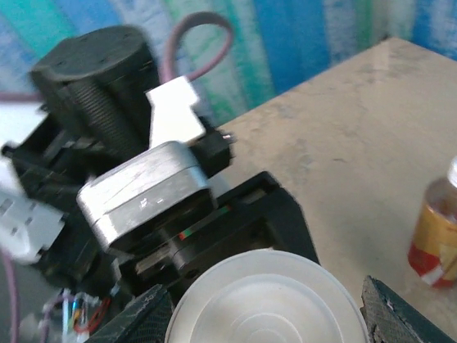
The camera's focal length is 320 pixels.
If the amber bottle seen at column 453, row 222 were mistakenly moved to exactly where the pale grey cap seen at column 266, row 322 is, would it shift to the left or right? Left.
A vertical line starts at the photo's centre and slides sideways. To reach a side edge without ever crossing the amber bottle seen at column 453, row 222, which way should it slide, right or left? Left.
Of the statements the pale grey cap seen at column 266, row 322 is nearer or the amber bottle seen at column 453, row 222 is nearer, regarding closeness to the lens, which one is an error? The amber bottle is nearer.
